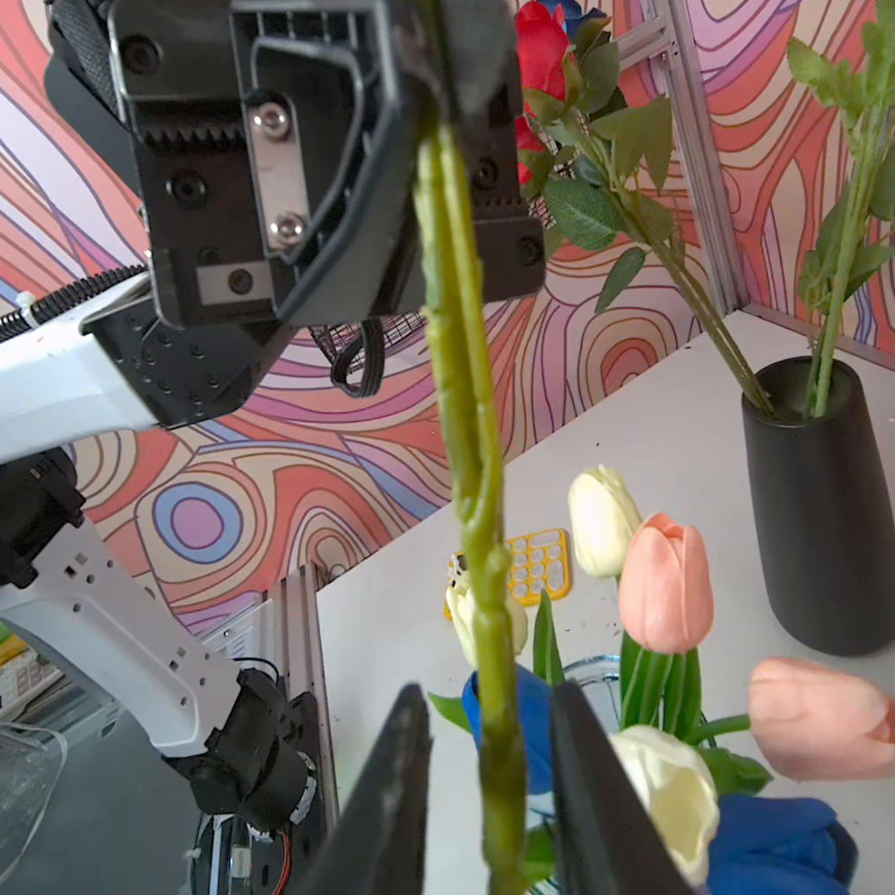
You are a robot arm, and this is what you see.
Please tell me how long the black vase at (826, 508) is. Tell me briefly.
Answer:
Probably 22.7 cm.
